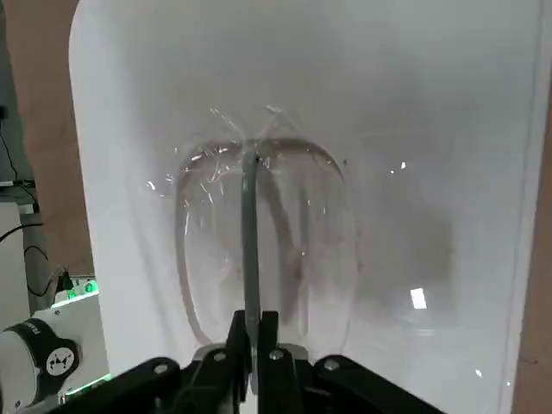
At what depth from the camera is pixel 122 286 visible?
193 millimetres

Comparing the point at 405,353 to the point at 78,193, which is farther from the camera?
the point at 78,193

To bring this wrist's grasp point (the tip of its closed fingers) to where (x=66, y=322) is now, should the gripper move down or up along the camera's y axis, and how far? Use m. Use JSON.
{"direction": "down", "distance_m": 0.124}

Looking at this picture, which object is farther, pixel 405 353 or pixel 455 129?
pixel 405 353

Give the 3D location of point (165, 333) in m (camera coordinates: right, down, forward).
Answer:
(-0.065, 0.073, 0.194)

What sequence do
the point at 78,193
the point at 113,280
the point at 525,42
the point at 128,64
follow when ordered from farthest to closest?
the point at 78,193
the point at 113,280
the point at 128,64
the point at 525,42

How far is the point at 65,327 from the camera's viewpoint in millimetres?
514

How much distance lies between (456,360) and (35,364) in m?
0.530

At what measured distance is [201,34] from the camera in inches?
5.90

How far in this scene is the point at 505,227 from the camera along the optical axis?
0.149m

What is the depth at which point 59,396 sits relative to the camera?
0.488m

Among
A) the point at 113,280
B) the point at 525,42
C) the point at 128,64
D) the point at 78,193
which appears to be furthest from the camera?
the point at 78,193

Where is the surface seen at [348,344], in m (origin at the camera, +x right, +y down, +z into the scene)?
(0.036, 0.069, 0.167)

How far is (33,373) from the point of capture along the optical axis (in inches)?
17.78

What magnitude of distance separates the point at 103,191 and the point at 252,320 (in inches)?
4.12

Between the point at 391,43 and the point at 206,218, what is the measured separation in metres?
0.115

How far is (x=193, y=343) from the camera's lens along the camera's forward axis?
19.0cm

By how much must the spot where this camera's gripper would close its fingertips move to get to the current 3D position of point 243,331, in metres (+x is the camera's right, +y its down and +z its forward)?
(-0.005, -0.006, -0.023)

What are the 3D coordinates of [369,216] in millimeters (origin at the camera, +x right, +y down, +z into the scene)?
(43, 4, 154)

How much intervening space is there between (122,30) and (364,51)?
111 mm

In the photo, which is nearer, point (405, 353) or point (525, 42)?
point (525, 42)

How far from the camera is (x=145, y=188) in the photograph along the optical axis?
0.573 feet

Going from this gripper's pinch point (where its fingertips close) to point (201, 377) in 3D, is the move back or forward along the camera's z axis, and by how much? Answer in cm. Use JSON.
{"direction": "back", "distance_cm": 5.9}

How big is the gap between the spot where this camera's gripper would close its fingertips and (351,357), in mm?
51

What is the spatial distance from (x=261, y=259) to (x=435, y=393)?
11.3cm

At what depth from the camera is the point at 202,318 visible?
0.184m
